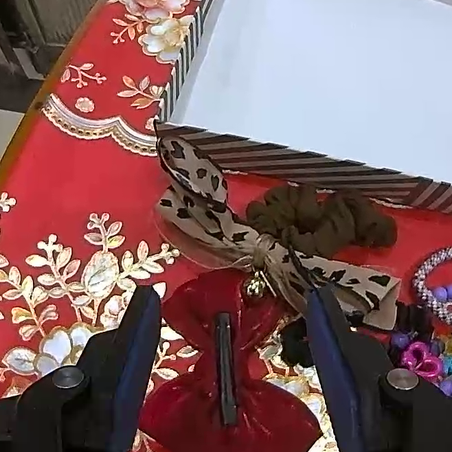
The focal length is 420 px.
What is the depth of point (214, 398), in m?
0.177
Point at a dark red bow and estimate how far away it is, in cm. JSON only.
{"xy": [273, 433], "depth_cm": 17.4}
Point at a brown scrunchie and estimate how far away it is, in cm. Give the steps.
Location: (303, 222)
Edges: (247, 208), (396, 235)
Size in pixels = √((396 − 247)² + (235 − 208)²) = 151 px
Actual size ≈ 8.2 cm
Distance from the camera = focal length × actual size / size in pixels = 420 × 8.2 / 151 = 22.8 cm
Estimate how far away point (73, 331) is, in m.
0.206
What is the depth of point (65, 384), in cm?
7.4
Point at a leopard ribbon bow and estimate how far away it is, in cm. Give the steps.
Location: (196, 200)
Edges: (170, 179), (393, 324)
Size in pixels = √((393 − 170)² + (324 − 179)²) = 266 px
Actual size ≈ 11.9 cm
Distance from the camera = focal length × actual size / size in pixels = 420 × 11.9 / 266 = 18.8 cm
